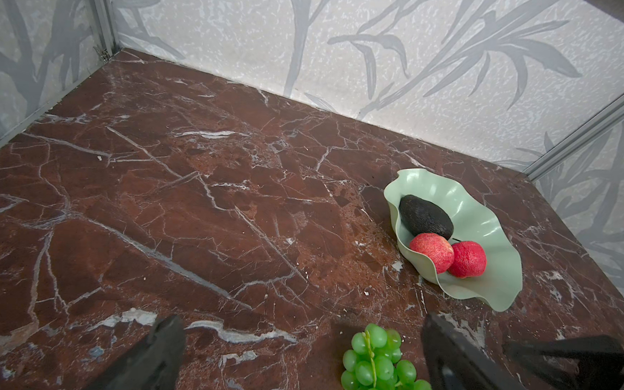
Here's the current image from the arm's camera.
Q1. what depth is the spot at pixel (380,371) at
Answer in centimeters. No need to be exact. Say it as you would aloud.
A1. Twenty-three centimetres.

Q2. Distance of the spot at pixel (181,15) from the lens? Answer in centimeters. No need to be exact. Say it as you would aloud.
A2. Forty-eight centimetres.

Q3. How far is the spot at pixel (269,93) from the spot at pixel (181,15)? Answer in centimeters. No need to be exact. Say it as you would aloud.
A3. Twenty-two centimetres.

